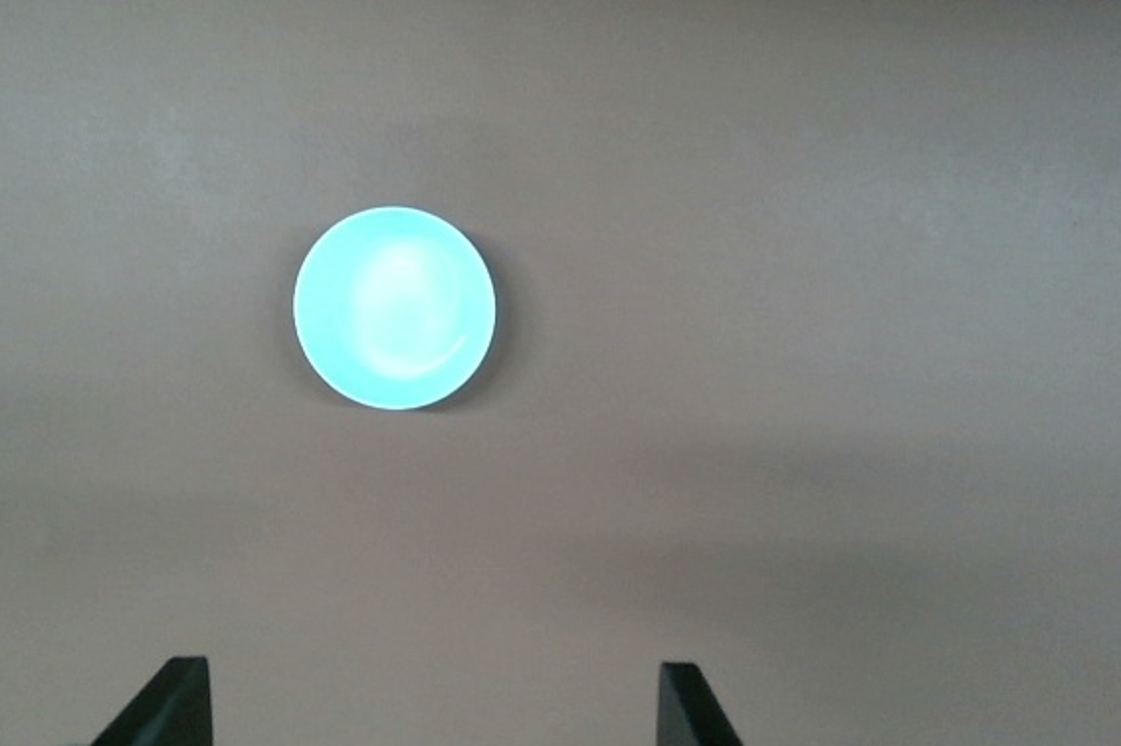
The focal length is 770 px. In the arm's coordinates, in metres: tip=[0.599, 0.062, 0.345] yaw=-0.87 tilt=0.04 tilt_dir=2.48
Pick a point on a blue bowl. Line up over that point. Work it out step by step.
Blue bowl: at (395, 305)
Spot straight below the gripper: (489, 427)
Offset right in the picture ≈ -0.059 m
Offset up in the picture ≈ 0.080 m
Picture right, in the arm's axes = (cos(yaw), sin(yaw)) = (cos(-0.87), sin(-0.87)) = (0.645, -0.764)
Picture up, in the arm's axes = (-sin(yaw), cos(yaw)) = (0.764, 0.645)
Move = offset right * picture right + offset up * picture up = -0.059 * (0.645, -0.764) + 0.080 * (0.764, 0.645) = (0.023, 0.097) m
New position = tip + move = (0.599, 0.062) + (0.023, 0.097) = (0.622, 0.159) m
Distance to move = sqrt(0.023^2 + 0.097^2) = 0.100 m
Lined up before moving (within 0.02 m)? 0.100 >= 0.02, so no
